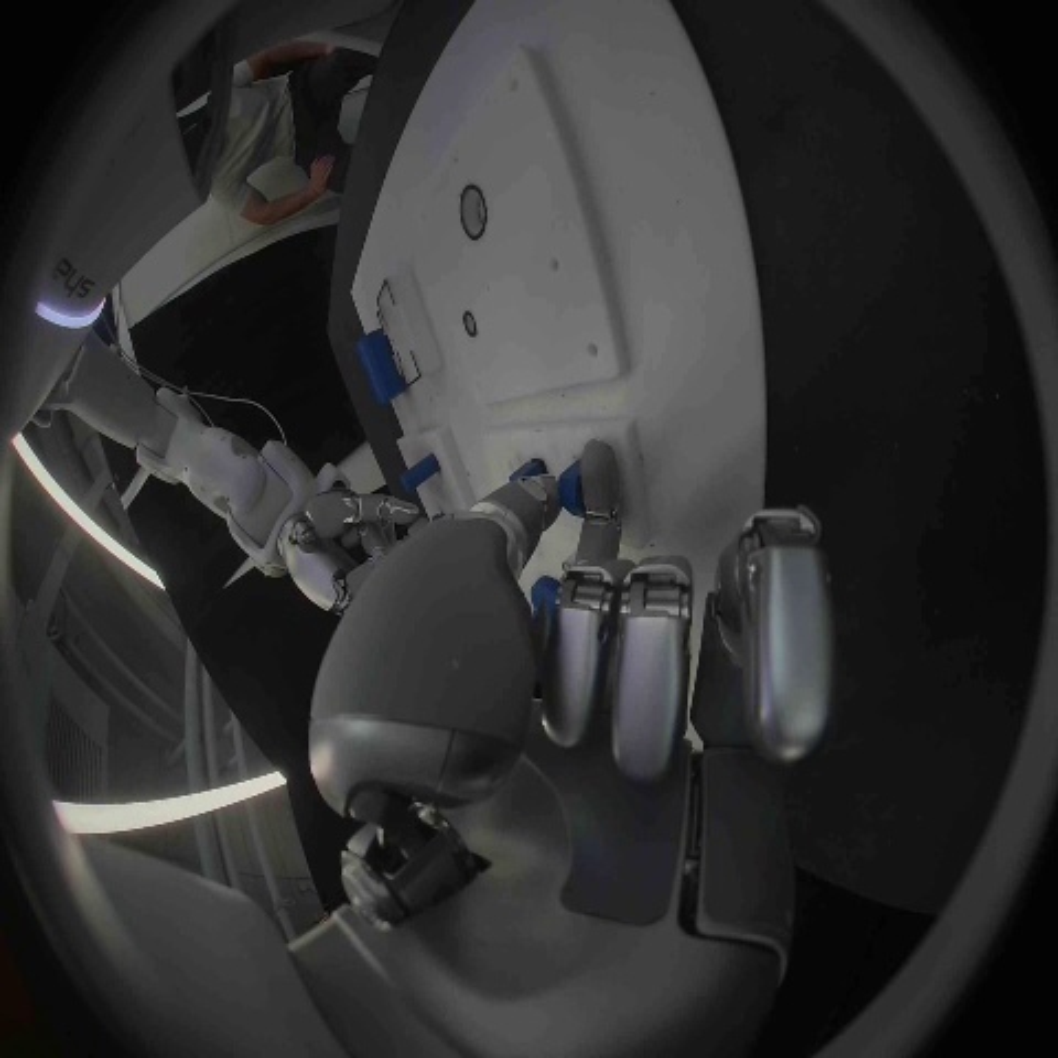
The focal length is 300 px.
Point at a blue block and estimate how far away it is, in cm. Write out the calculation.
Position in the image: (375, 353)
Edge pixels: (368, 336), (393, 397)
Size in the image = sqrt((393 - 368)^2 + (397 - 336)^2) = 66 px
Physical size ≈ 5.9 cm
Depth = focal length * physical size / size in the image = 300 * 5.9 / 66 = 26.8 cm
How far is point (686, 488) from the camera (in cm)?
11.3
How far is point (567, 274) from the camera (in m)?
0.10
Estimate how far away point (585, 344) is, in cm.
10.8
